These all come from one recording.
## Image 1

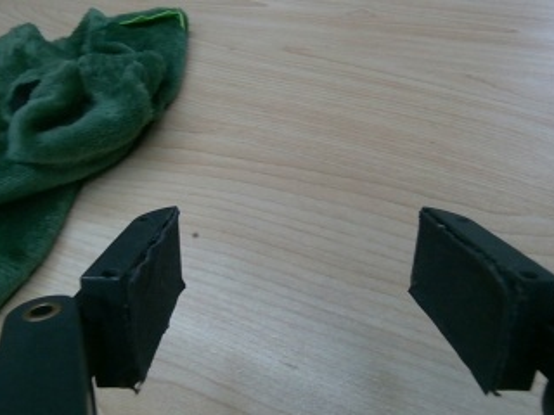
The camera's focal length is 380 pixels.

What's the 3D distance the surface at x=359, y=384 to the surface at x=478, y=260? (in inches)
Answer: Roughly 2.9 inches.
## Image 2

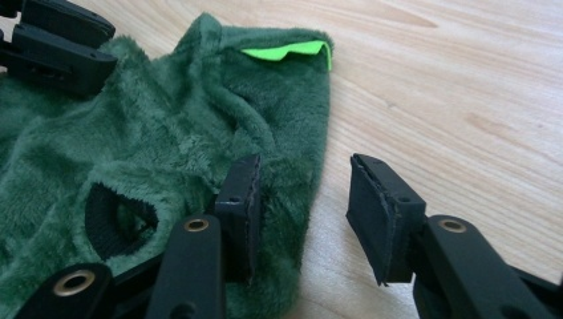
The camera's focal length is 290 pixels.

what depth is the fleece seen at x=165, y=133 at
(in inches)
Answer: Roughly 4.8 inches.
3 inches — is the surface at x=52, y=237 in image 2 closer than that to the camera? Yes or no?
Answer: No.
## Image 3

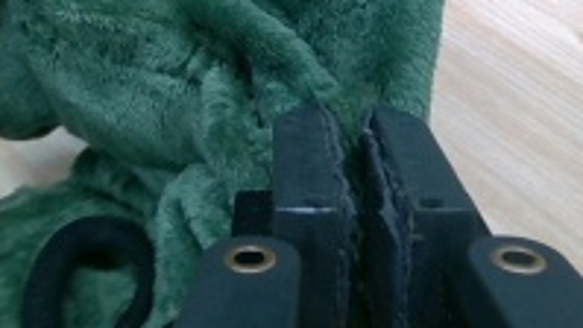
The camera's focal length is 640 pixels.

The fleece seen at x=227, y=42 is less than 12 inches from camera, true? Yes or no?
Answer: Yes.
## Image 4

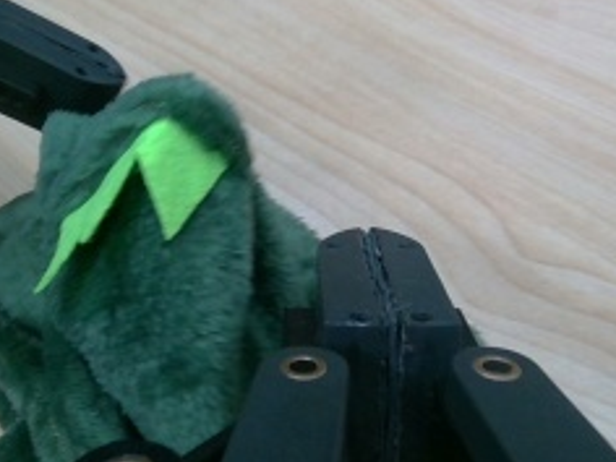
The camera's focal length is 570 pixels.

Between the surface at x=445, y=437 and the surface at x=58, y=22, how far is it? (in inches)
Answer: Roughly 13.4 inches.
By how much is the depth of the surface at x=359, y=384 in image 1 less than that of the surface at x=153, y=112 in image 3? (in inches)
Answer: 0.8 inches.
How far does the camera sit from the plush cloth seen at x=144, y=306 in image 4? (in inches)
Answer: Roughly 3.9 inches.
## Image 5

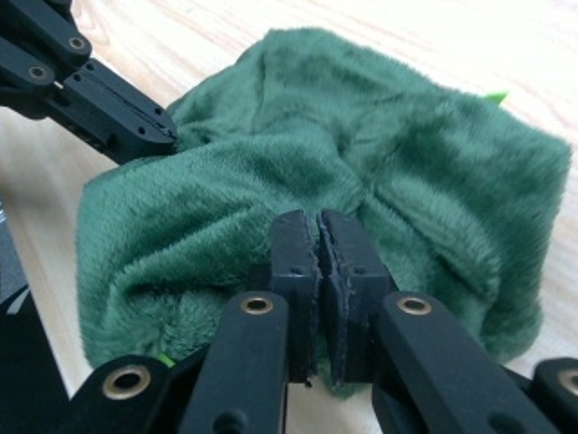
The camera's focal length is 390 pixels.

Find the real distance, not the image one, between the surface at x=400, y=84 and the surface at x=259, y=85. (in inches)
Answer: Roughly 2.6 inches.
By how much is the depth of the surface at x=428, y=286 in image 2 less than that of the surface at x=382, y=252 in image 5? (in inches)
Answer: 1.4 inches.
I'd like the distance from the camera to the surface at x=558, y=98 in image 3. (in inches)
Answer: Roughly 9.4 inches.
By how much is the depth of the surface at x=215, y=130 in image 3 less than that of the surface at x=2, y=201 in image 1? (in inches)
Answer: 1.7 inches.
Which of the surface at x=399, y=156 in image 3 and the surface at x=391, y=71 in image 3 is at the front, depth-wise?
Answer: The surface at x=399, y=156 in image 3.
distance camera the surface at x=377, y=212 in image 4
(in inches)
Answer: Roughly 8.1 inches.
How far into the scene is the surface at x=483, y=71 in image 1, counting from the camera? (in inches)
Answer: Roughly 8.8 inches.
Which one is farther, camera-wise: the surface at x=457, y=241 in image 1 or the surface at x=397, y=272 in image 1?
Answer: The surface at x=397, y=272 in image 1.
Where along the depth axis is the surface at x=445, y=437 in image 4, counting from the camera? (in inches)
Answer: Roughly 2.9 inches.
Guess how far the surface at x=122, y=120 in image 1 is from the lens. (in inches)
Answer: Roughly 7.0 inches.
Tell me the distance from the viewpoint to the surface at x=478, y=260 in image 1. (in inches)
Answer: Roughly 3.0 inches.
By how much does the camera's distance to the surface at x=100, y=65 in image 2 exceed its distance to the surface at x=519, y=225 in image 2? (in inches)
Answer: Roughly 1.1 inches.
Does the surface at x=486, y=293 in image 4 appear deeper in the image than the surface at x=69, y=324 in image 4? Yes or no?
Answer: Yes.
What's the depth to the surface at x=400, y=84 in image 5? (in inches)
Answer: Roughly 5.7 inches.
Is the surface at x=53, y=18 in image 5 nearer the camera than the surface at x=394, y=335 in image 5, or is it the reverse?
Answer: The surface at x=394, y=335 in image 5.
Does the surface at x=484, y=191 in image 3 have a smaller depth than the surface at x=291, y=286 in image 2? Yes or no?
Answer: No.
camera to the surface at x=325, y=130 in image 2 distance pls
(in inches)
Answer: Roughly 5.0 inches.
